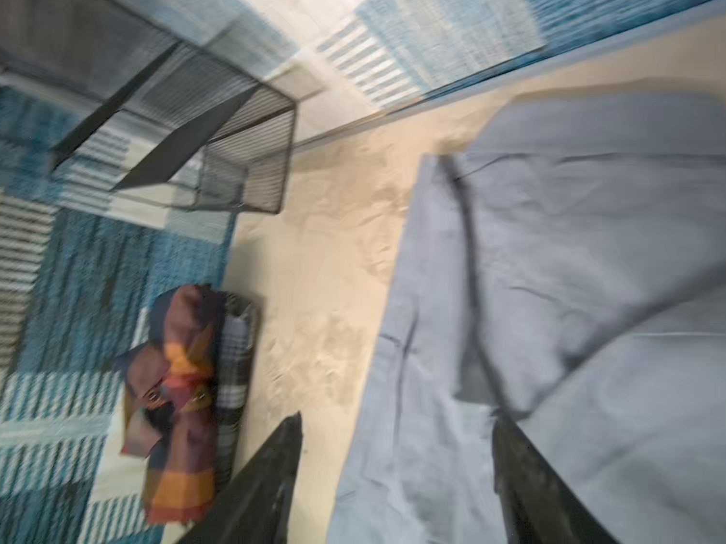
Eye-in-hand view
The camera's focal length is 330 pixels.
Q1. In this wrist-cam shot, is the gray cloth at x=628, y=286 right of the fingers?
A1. yes

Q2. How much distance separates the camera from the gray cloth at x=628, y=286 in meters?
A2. 0.193 meters

